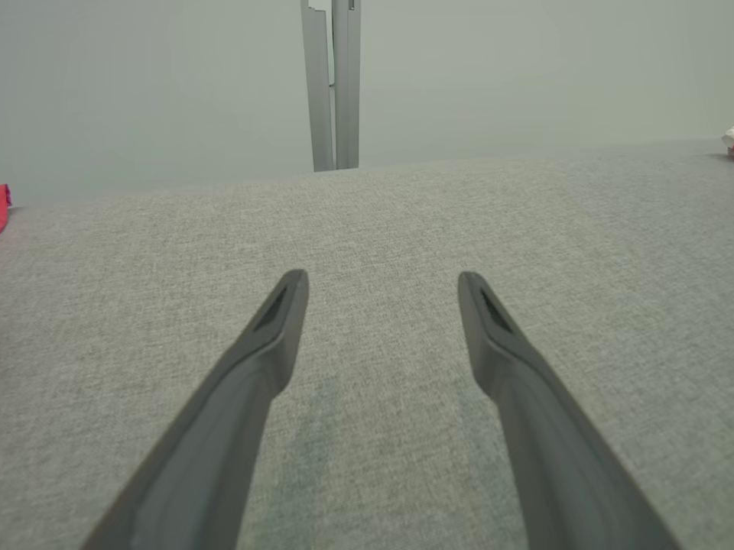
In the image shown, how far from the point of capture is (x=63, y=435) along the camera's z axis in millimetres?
111

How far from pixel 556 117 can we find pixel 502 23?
0.217 m

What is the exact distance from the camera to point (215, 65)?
0.469 metres

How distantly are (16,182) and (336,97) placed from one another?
0.449m

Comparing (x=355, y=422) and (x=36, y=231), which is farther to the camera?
(x=36, y=231)

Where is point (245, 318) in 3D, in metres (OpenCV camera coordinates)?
(-0.049, 0.017, 0.150)

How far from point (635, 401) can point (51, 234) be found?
28.9 cm

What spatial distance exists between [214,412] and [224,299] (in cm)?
10.0

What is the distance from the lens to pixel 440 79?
1.870ft

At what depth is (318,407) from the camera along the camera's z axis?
0.120m

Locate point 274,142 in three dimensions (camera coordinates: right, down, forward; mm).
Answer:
(-139, -199, 551)

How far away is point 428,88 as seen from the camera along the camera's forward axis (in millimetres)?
573

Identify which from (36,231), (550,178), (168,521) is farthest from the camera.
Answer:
(550,178)

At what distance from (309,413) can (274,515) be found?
29 millimetres

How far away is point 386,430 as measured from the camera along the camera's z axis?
0.115 meters

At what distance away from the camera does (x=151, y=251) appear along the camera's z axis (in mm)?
188

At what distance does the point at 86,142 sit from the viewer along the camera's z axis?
1.562 feet

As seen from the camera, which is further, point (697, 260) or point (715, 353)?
point (697, 260)

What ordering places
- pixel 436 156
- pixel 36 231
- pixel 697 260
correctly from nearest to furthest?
1. pixel 697 260
2. pixel 36 231
3. pixel 436 156

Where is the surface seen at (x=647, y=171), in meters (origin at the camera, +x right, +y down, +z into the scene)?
(0.231, -0.085, 0.296)

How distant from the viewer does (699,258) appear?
0.620 ft

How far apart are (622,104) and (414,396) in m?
0.846

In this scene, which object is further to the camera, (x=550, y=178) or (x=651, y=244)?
(x=550, y=178)
